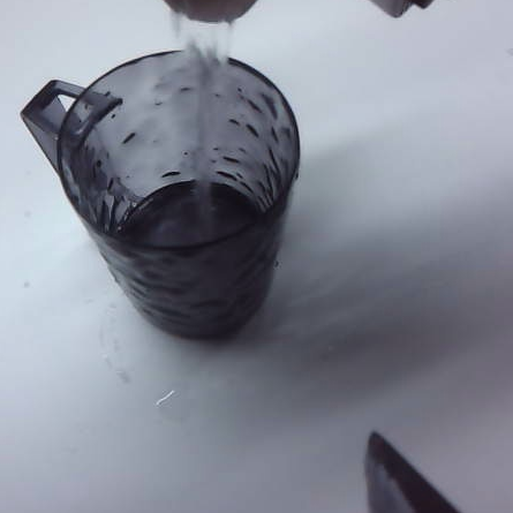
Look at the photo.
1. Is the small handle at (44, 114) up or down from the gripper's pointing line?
up
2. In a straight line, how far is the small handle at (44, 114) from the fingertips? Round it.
around 14 centimetres
